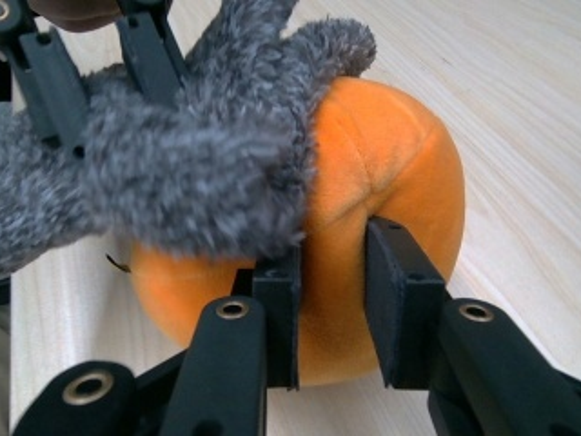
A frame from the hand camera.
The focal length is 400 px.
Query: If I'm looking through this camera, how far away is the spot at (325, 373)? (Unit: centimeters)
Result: 10.4 cm
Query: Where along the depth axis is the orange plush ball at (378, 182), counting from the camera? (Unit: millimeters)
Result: 93 mm
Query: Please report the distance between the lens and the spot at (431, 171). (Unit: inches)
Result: 4.0 in
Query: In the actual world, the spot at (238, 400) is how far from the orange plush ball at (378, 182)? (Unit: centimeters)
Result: 6.1 cm
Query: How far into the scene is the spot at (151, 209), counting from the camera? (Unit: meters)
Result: 0.089 m
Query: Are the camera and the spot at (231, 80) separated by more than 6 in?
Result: no
